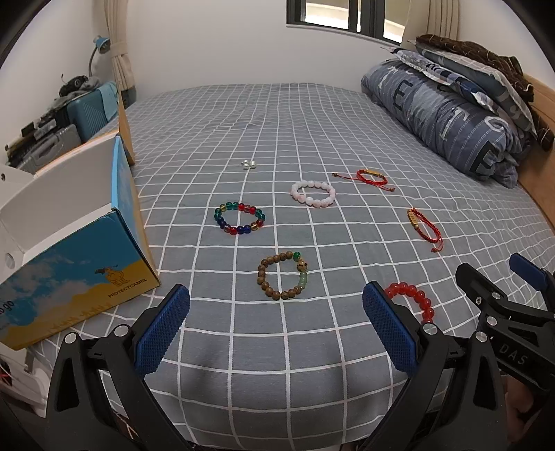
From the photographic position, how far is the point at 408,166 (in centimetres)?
45.6

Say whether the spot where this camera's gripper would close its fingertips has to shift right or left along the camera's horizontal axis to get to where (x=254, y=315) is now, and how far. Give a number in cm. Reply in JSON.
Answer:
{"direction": "left", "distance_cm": 2.1}

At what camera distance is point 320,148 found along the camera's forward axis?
0.501 meters

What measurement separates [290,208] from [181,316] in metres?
0.236

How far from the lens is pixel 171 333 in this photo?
83mm

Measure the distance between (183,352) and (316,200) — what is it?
0.863ft

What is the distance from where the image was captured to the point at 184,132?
0.604 metres

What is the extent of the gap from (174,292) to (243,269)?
0.142m

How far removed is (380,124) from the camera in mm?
751

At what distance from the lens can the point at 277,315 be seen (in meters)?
0.194

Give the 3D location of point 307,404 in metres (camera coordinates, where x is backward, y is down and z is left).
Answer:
(-0.131, 0.146, -0.026)

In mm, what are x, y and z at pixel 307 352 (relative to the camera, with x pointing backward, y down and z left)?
(-165, 111, -28)

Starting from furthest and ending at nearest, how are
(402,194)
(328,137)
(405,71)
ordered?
(405,71) → (328,137) → (402,194)

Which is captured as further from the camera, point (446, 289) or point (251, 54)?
point (251, 54)

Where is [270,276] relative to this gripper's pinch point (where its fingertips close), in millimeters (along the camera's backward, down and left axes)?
(-100, 18, 6)

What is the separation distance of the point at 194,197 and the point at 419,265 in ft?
1.154

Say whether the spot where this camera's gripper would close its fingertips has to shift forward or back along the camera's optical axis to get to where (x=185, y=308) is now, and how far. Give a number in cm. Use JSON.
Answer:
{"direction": "back", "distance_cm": 2.9}

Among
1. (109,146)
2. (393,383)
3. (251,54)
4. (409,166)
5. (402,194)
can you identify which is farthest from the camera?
(251,54)

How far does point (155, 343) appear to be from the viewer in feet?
0.220

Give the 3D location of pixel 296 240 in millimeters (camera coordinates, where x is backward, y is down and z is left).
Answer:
(-267, 16, -25)

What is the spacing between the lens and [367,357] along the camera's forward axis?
15.8cm

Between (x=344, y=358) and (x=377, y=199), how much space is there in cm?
26.9

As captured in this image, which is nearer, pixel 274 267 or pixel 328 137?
pixel 274 267

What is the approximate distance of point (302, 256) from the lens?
9.81 inches

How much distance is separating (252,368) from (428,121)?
0.865 metres

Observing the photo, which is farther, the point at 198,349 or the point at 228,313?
the point at 228,313

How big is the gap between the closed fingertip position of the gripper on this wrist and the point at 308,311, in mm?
88
